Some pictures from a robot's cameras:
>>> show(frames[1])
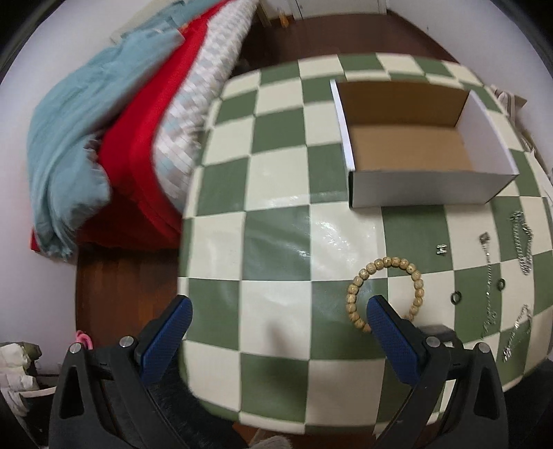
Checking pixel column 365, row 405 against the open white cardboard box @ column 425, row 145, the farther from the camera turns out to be the open white cardboard box @ column 425, row 145.
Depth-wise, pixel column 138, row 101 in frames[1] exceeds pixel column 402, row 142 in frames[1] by 6.7 inches.
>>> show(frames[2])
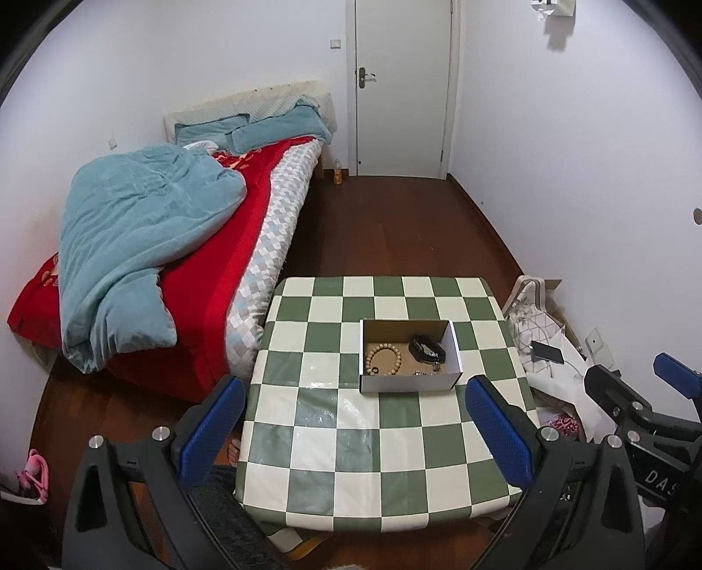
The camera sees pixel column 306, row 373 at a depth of 20.3 inches.
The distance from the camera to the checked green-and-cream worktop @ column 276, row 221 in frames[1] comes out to 9.1 inches.
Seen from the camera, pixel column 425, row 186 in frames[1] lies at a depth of 5.9 inches.
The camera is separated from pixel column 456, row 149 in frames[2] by 81.2 inches.
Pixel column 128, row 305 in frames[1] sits 33.4 inches from the camera.
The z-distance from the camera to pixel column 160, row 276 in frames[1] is 32.1 inches.
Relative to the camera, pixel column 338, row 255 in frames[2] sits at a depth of 59.4 inches.
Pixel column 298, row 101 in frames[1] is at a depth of 10.8 inches.
